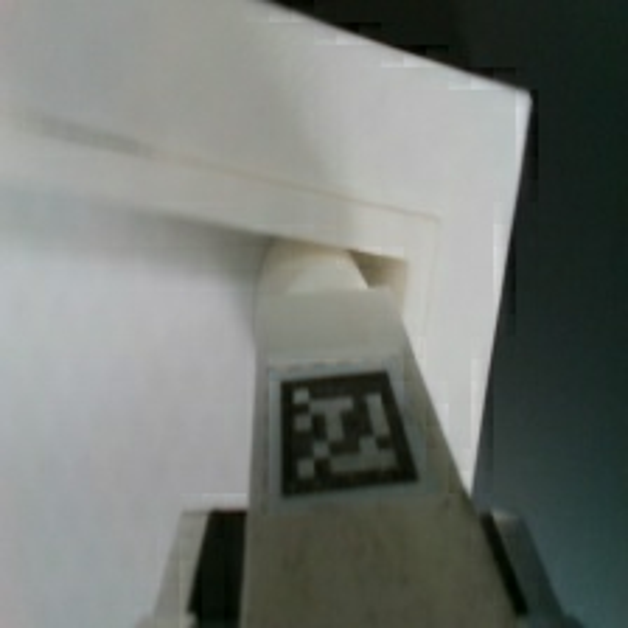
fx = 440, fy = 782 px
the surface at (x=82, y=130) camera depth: 9cm
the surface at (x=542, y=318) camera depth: 16cm
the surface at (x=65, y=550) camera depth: 14cm
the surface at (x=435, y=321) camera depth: 12cm
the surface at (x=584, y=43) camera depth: 14cm
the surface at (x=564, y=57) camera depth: 14cm
